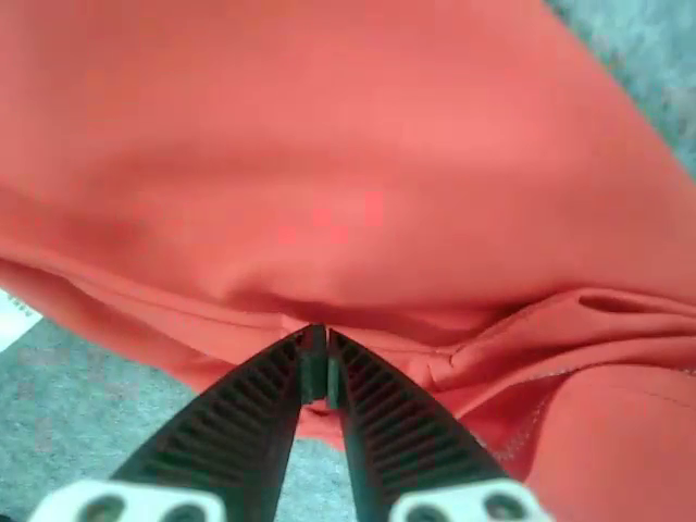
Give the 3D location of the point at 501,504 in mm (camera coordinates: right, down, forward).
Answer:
(22, 37, 75)

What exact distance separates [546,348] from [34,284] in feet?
0.47

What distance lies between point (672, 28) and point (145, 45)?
10.9 centimetres

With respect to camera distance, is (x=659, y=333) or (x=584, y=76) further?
(x=659, y=333)

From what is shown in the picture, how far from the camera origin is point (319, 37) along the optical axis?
0.10m

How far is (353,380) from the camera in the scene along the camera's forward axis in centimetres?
11.0

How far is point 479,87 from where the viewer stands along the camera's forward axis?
104mm

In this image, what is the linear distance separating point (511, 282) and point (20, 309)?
0.15m

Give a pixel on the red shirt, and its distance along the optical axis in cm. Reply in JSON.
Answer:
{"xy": [327, 163], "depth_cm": 11.4}

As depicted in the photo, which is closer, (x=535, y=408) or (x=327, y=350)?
(x=327, y=350)

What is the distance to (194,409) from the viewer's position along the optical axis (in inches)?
3.75

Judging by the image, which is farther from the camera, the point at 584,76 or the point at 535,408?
the point at 535,408

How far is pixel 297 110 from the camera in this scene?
0.11 m

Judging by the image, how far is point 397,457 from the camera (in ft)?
0.28

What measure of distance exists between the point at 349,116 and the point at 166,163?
0.147 feet

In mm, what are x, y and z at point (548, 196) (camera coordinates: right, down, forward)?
(45, -15, 115)

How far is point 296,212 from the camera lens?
121 millimetres

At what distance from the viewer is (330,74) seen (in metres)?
0.10
